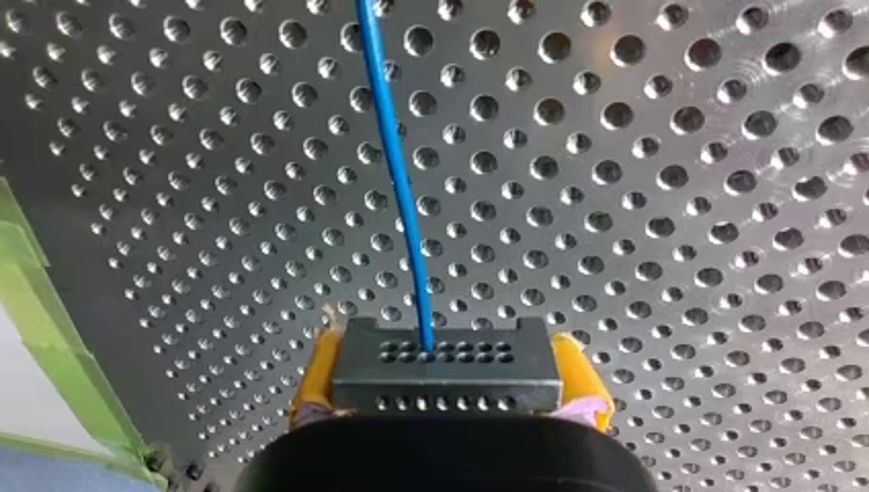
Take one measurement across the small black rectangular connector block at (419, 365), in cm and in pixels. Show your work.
Real span ≈ 4.0 cm
Endpoints: (337, 365), (556, 365)
Span in pixels = 556 - 337 = 219 px
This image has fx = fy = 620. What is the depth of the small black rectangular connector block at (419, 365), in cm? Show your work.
Distance = focal length * real span / span in pixels = 620 * 4.0 / 219 = 11.3 cm
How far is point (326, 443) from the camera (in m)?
0.082
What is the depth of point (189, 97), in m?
0.216
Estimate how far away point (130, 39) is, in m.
0.207
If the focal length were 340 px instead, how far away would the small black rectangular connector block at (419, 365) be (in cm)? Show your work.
Distance = focal length * real span / span in pixels = 340 * 4.0 / 219 = 6.2 cm
